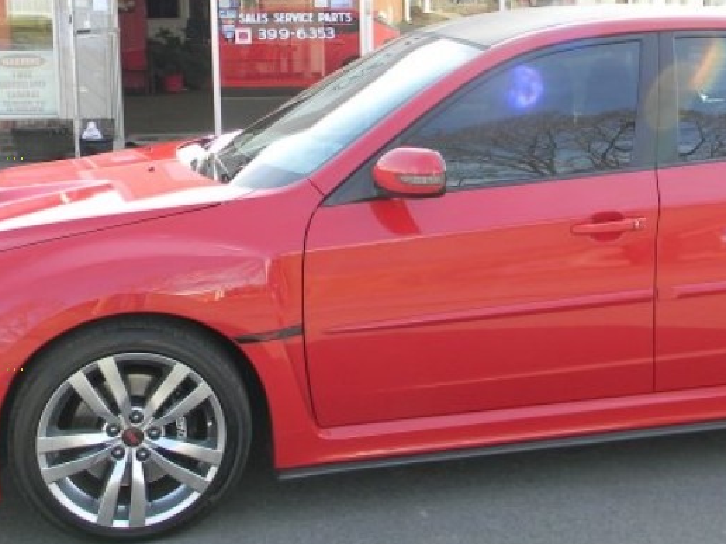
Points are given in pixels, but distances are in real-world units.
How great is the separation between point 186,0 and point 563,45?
1533 cm

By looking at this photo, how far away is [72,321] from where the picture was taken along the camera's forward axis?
3419 mm

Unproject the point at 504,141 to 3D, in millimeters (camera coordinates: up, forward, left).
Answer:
(438, 3743, -474)

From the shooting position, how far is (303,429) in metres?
3.65

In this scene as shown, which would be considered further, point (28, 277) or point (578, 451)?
point (578, 451)

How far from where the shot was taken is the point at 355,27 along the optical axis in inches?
471

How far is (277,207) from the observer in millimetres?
3561

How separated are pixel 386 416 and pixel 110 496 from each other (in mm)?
884

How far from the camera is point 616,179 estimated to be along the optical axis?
12.3 feet

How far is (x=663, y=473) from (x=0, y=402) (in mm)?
2250

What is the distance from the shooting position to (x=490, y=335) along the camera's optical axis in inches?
144

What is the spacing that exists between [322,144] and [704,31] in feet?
4.69

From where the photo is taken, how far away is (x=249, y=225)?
353cm

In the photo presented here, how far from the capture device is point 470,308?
3621 mm

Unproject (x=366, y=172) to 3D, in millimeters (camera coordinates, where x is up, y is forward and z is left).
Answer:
(321, 3615, -12)

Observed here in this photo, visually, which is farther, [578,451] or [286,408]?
[578,451]

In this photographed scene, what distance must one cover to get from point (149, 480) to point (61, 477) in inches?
10.5

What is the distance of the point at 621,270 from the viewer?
12.2 ft

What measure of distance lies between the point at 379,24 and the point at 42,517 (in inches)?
358

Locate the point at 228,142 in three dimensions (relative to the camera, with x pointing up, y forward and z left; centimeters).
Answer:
(52, 454, 53)

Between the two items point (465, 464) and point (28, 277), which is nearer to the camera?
point (28, 277)
